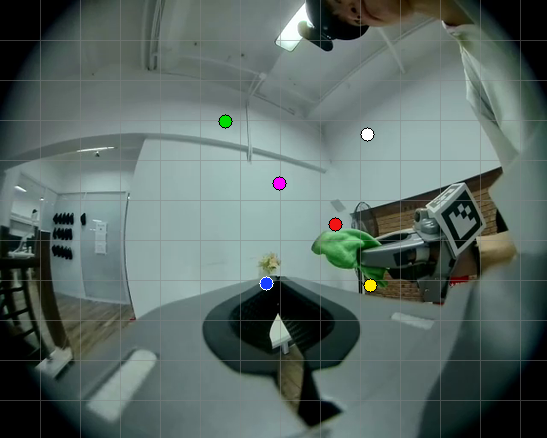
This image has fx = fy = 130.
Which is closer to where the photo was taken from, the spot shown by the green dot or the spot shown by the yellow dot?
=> The spot shown by the green dot
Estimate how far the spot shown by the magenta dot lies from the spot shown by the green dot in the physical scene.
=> 0.9 metres
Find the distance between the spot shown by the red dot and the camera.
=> 1.8 metres
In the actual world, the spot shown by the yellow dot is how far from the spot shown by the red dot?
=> 1.1 metres
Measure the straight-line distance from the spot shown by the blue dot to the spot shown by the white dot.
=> 2.3 metres
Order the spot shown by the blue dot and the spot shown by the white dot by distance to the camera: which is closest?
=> The spot shown by the blue dot
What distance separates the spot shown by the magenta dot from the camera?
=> 1.4 metres
